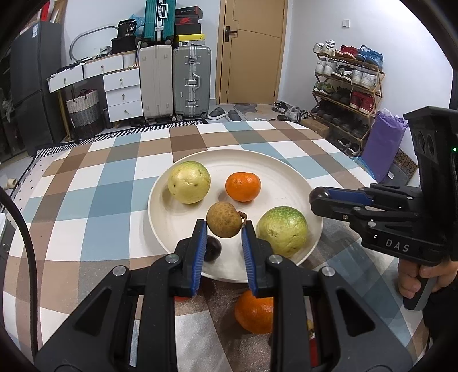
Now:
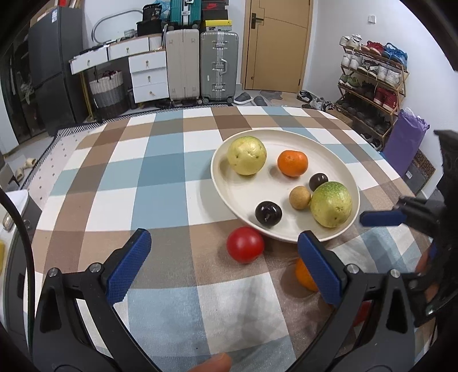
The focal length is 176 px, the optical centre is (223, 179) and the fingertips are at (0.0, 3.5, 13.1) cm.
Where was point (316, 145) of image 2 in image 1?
[274, 162]
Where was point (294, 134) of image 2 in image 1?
[250, 152]
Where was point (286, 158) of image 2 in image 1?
[233, 182]
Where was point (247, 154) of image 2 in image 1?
[184, 183]
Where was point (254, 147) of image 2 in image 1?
[193, 174]
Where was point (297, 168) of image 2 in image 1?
[246, 192]
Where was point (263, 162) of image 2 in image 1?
[205, 189]
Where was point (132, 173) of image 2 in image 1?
[86, 202]
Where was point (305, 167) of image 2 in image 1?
[257, 190]
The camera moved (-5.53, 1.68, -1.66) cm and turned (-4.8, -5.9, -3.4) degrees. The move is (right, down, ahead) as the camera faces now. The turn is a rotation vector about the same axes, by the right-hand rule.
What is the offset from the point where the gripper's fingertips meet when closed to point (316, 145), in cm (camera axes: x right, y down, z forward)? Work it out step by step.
Match in image 1: (274, 162)
Lens distortion: too large to triangulate
Depth ~ 29.2 cm
Right of the camera ~ 17.2 cm
Down from the camera ~ -6.3 cm
From the fingertips = (right, down, depth) - fingertips = (17.2, -6.3, 29.2) - (0.0, 3.5, 13.1) = (17.2, -9.8, 16.1) cm
If I closed now, would that point be between the fingertips? no
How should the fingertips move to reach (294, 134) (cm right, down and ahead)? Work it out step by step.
Match in image 1: (250, 152)
Lens distortion: too large to triangulate
Depth ~ 31.3 cm
Right of the camera ~ 13.7 cm
Down from the camera ~ -8.7 cm
From the fingertips = (right, down, depth) - fingertips = (13.7, -8.7, 31.3) - (0.0, 3.5, 13.1) = (13.7, -12.2, 18.2) cm
If I closed now, would that point be between the fingertips? no
